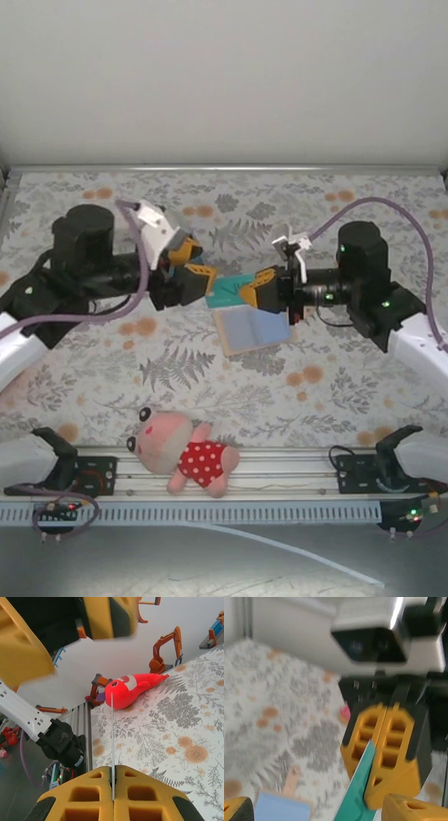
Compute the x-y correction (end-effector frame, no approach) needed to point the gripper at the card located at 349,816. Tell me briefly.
Move 1.9 cm right and 4.1 cm down.
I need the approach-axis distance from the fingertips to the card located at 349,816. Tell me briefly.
3.3 cm or so.
